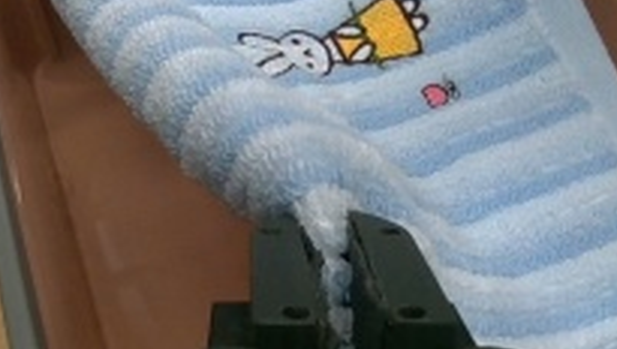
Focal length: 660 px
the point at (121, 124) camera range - 10.5in
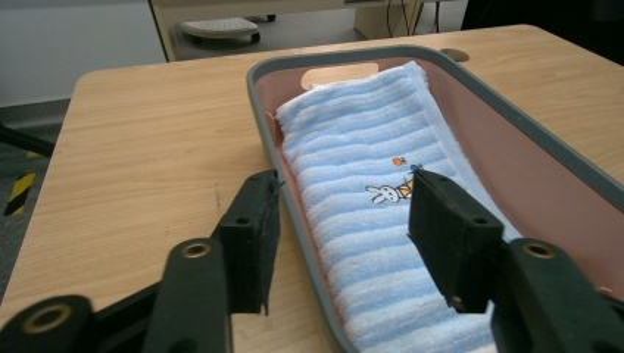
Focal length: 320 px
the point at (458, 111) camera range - 11.7in
